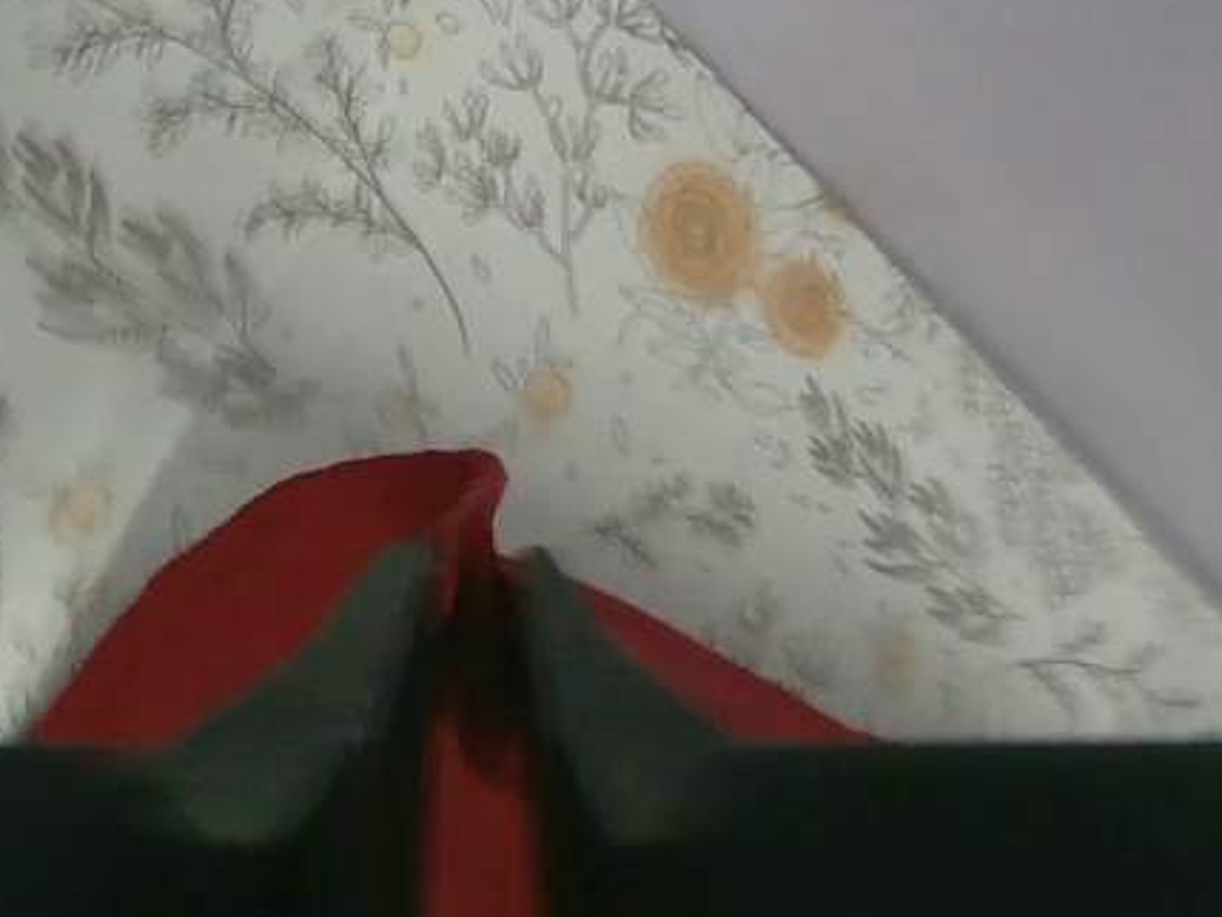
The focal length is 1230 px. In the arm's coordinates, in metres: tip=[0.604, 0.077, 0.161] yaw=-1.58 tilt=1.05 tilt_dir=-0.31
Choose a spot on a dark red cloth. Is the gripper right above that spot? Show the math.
Dark red cloth: pixel (235, 605)
Spot straight below the gripper: (189, 544)
Gap right in the image: about 0.008 m
Gap up in the image: about -0.013 m
Image right, in the arm's axes = (cos(yaw), sin(yaw)) = (cos(-1.58), sin(-1.58)) = (-0.009, -1.000)
Image up, in the arm's axes = (-sin(yaw), cos(yaw)) = (1.000, -0.009)
Move = gap right * image right + gap up * image up = 0.008 * (-0.009, -1.000) + (-0.013) * (1.000, -0.009) = (-0.013, -0.008) m
New position = tip + move = (0.604, 0.077) + (-0.013, -0.008) = (0.591, 0.069) m
Distance to move = sqrt((-0.013)^2 + (-0.008)^2) = 0.015 m
Lined up (within 0.02 m)? 0.015 < 0.02, so yes
